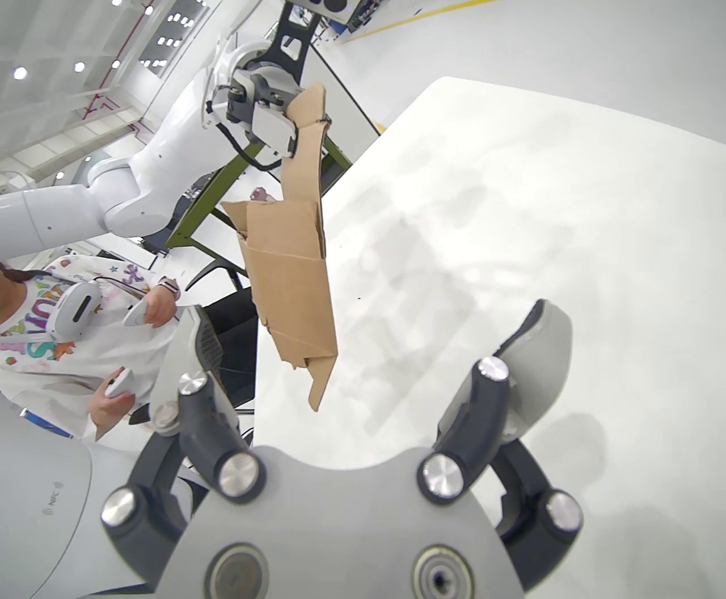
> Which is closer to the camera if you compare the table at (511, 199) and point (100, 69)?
the table at (511, 199)
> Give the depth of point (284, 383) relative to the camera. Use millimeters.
about 414 mm
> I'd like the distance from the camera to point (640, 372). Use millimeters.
about 158 mm
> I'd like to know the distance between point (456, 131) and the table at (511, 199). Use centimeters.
about 18 cm
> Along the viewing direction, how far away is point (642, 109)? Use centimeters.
about 80 cm
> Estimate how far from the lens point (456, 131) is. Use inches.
about 16 in
